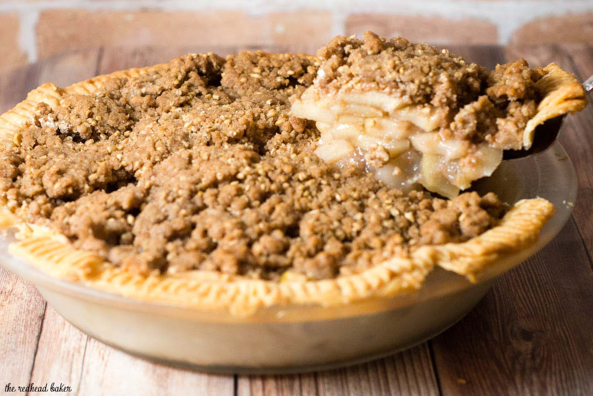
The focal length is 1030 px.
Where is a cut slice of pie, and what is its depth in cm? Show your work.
Location: (427, 111)
Endpoints: (291, 108), (581, 108)
Size in pixels = 581 − 291 = 290 px
Real size ≈ 12.0 cm
Distance from the camera = focal length × real size / size in pixels = 1030 × 12.0 / 290 = 42.6 cm
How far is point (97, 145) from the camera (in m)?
0.46
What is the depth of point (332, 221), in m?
0.40
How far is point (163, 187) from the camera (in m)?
0.42
